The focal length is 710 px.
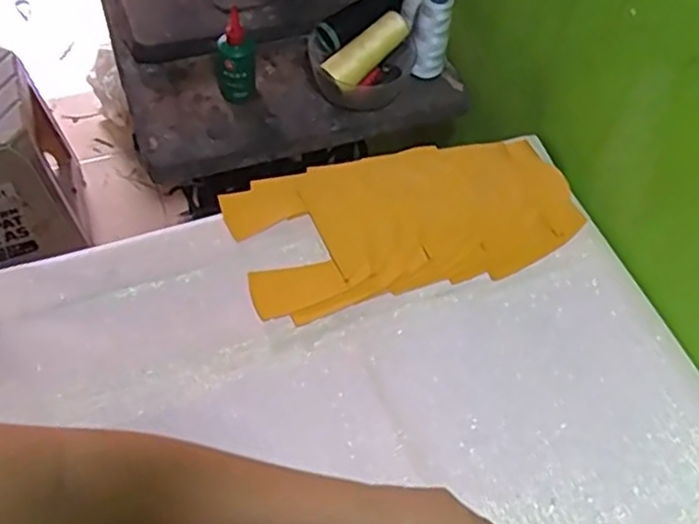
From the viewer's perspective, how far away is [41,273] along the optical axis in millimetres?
660

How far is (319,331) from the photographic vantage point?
663 mm

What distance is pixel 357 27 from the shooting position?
0.789m

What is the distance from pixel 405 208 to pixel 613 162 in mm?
210

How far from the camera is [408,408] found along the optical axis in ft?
2.082

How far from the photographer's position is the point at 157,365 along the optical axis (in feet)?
2.076

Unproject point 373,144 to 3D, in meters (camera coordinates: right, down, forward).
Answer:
(0.028, -0.140, 0.826)

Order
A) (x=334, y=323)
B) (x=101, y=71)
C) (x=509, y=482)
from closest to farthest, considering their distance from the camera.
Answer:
(x=509, y=482), (x=334, y=323), (x=101, y=71)

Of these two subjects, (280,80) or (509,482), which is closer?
(509,482)

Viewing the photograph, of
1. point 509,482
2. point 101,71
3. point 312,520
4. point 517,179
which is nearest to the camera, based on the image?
point 312,520

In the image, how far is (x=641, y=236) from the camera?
2.273 ft

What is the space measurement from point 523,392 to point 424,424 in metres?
0.097

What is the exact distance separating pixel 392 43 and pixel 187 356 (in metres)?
0.422

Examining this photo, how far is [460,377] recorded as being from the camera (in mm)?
651

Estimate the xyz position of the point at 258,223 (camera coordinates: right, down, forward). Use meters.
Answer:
(-0.092, -0.040, 0.706)

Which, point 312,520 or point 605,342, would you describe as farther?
point 605,342

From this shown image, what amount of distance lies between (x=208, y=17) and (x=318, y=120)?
0.235 metres

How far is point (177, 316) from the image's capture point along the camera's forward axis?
657 mm

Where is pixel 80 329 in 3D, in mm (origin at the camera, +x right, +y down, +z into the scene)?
(-244, 60, 647)

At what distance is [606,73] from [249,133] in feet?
1.237

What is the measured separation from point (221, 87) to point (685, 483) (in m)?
0.611

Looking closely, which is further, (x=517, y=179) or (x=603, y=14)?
(x=517, y=179)

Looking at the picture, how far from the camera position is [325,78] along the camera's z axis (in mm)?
807
